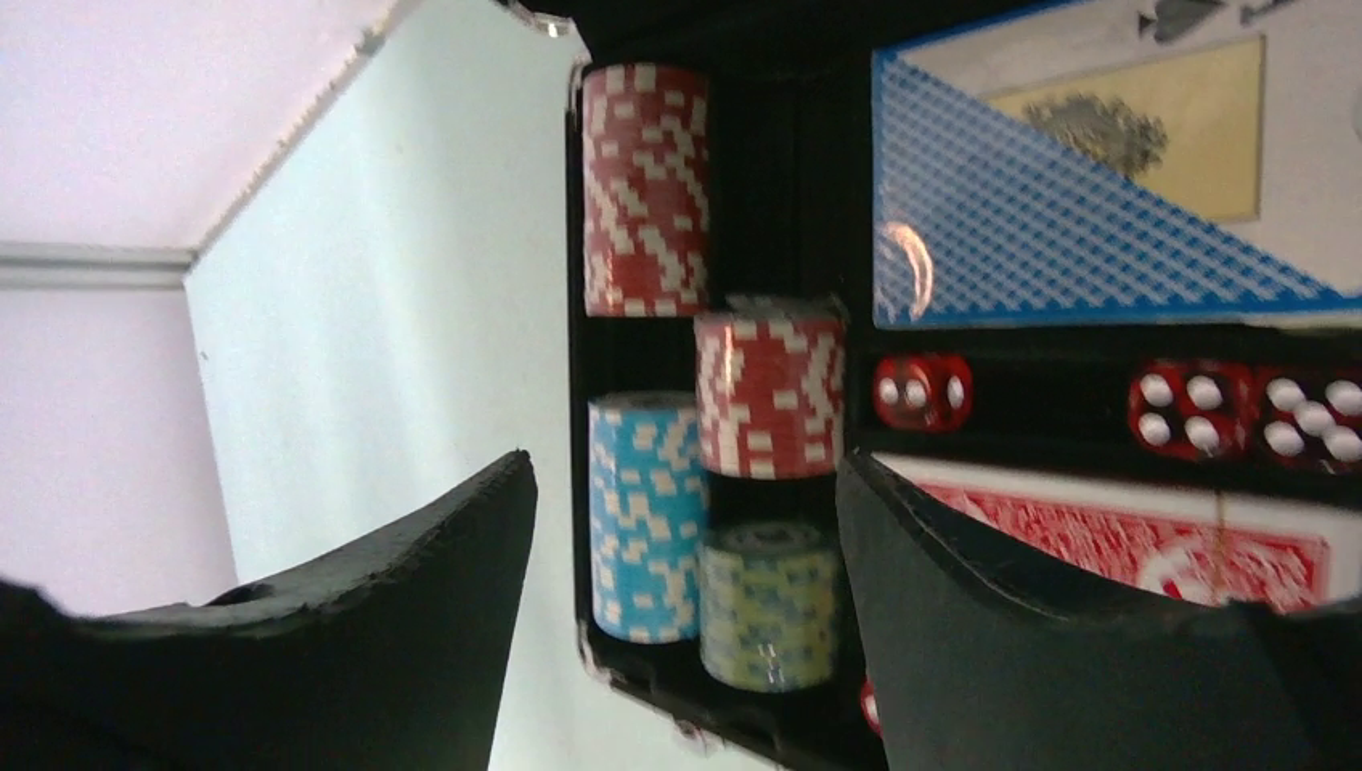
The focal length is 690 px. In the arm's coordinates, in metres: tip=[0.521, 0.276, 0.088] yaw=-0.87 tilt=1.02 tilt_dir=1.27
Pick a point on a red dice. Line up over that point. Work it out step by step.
Red dice: pixel (1308, 429)
Spot straight below the gripper: (757, 452)
Offset right in the picture ≈ 0.100 m
Offset up in the picture ≈ 0.012 m
Picture right, in the arm's axes = (cos(yaw), sin(yaw)) = (cos(-0.87), sin(-0.87)) = (0.645, -0.764)
Picture up, in the arm's axes = (-sin(yaw), cos(yaw)) = (0.764, 0.645)
Move = offset right × picture right + offset up × picture up = 0.100 × (0.645, -0.764) + 0.012 × (0.764, 0.645) = (0.074, -0.069) m
Goal = tip + move = (0.521, 0.276) + (0.074, -0.069) = (0.595, 0.207) m
Distance to move = √(0.074² + (-0.069)²) = 0.101 m
Lined up before moving (within 0.02 m)? 0.101 ≥ 0.02, so no
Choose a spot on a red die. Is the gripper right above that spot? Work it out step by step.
Red die: pixel (924, 384)
Spot straight below the gripper: (757, 452)
Offset right in the picture ≈ 0.034 m
Offset up in the picture ≈ 0.017 m
Picture right, in the arm's axes = (cos(yaw), sin(yaw)) = (cos(-0.87), sin(-0.87)) = (0.645, -0.764)
Picture up, in the arm's axes = (-sin(yaw), cos(yaw)) = (0.764, 0.645)
Move = offset right × picture right + offset up × picture up = 0.034 × (0.645, -0.764) + 0.017 × (0.764, 0.645) = (0.035, -0.015) m
Goal = tip + move = (0.521, 0.276) + (0.035, -0.015) = (0.556, 0.261) m
Distance to move = √(0.035² + (-0.015)²) = 0.038 m
Lined up (within 0.02 m)? 0.038 ≥ 0.02, so no
